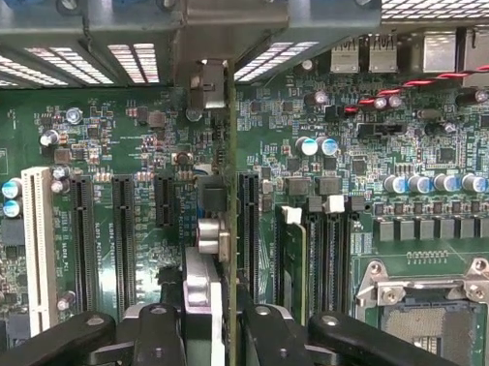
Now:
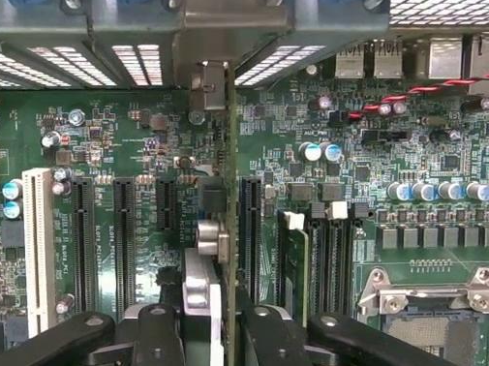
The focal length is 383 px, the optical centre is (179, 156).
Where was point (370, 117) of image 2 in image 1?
[366, 111]
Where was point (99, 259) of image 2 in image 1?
[99, 256]
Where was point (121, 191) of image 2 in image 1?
[120, 188]
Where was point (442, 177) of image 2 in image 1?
[437, 170]
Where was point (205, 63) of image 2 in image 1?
[205, 61]
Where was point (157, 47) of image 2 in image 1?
[152, 46]
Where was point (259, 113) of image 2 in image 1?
[255, 109]
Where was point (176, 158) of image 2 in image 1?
[174, 154]
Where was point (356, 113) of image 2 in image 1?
[352, 108]
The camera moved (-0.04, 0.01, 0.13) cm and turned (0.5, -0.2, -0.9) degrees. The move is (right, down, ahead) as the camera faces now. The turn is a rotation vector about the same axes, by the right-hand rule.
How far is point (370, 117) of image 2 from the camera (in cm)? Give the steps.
Match in image 1: (366, 111)
Lens distortion: small
With the camera's turn undone = (366, 111) rotated by (-0.5, 0.2, 0.9) degrees = (368, 117)
Disparity in x = 368 - 370 = -2 px, too small to triangulate
Depth by eye ≈ 18.6 cm
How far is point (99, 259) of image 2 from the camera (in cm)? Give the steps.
Match in image 1: (99, 256)
Lens distortion: small
With the camera's turn undone = (99, 256) rotated by (-0.5, 0.2, 0.9) degrees = (99, 258)
Disparity in y = 258 - 259 = -1 px, too small to triangulate
Depth by eye ≈ 18.9 cm
